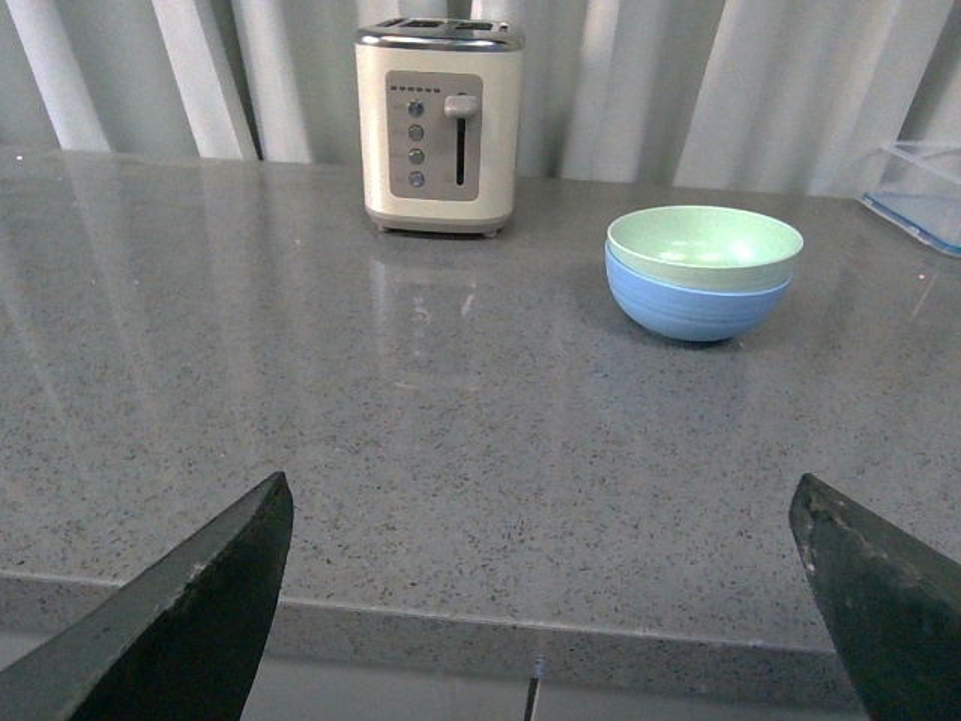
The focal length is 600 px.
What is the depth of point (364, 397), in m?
0.37
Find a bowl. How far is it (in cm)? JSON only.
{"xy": [688, 247], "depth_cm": 47.8}
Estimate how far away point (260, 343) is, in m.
0.42
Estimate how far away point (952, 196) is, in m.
0.63
